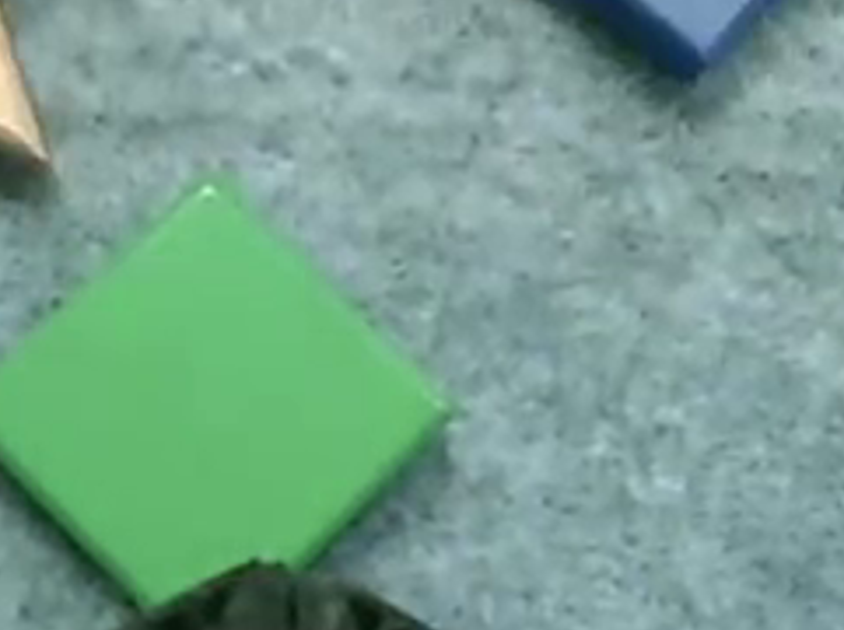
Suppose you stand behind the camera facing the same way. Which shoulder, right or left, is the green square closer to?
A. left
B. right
A
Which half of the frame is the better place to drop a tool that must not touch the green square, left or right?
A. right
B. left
A
